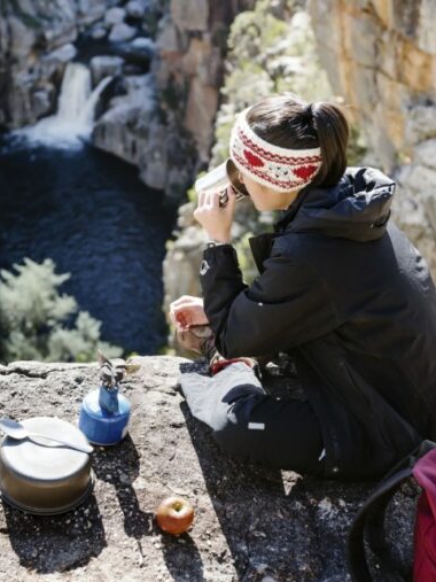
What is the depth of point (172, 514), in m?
3.758
